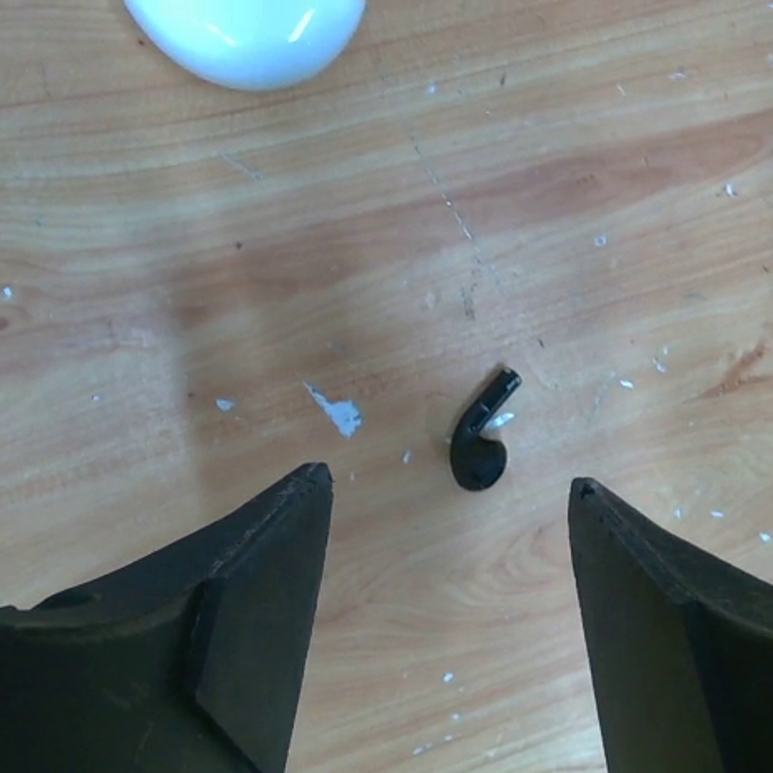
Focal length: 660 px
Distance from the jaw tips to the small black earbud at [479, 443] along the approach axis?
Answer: Around 2.2 cm.
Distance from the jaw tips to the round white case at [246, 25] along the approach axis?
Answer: Around 5.2 cm.
